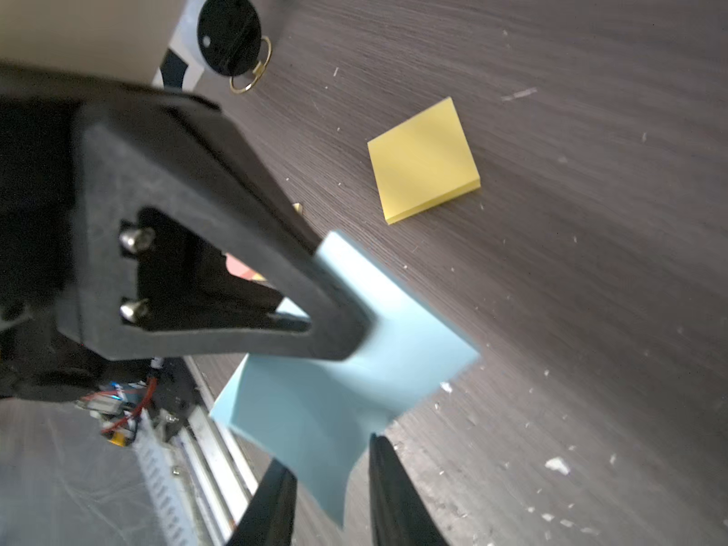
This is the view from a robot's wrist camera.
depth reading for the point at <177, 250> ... 3 in.
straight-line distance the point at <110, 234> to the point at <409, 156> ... 9 in.
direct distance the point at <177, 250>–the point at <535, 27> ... 12 in.
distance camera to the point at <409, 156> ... 10 in.
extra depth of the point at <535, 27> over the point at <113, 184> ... 7 in.
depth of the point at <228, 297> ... 4 in.
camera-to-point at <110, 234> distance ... 3 in.
